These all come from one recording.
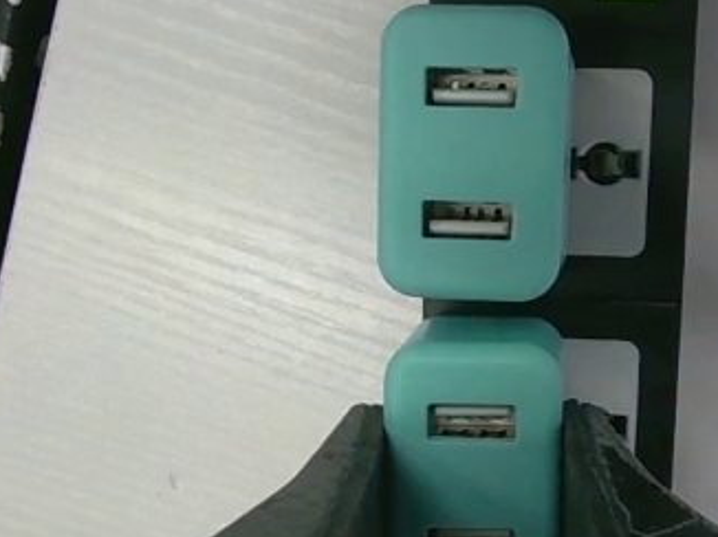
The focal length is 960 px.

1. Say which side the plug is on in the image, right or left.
right
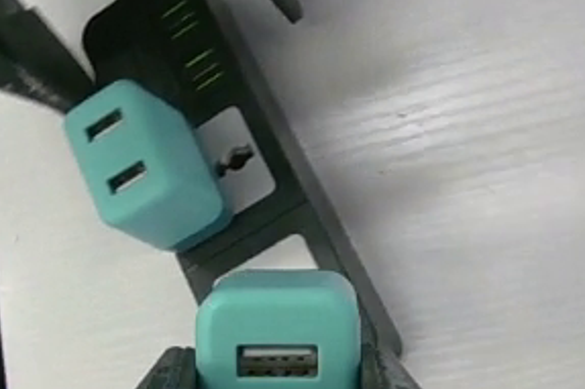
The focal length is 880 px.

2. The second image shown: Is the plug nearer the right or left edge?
left
